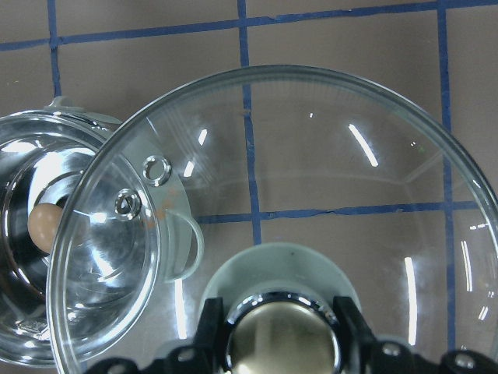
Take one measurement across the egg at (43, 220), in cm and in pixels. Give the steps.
Real size ≈ 4.6 cm
Endpoints: (36, 245), (48, 203)
Size in the image = √((48 − 36)² + (245 − 203)²) = 44 px
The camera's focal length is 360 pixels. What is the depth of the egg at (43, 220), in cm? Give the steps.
Depth = focal length × real size / size in the image = 360 × 4.6 / 44 = 37.6 cm
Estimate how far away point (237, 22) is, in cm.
44.3
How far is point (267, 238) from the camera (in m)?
0.453
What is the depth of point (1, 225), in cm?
41.5
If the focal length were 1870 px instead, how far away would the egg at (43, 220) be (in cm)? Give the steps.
Depth = focal length × real size / size in the image = 1870 × 4.6 / 44 = 195.5 cm
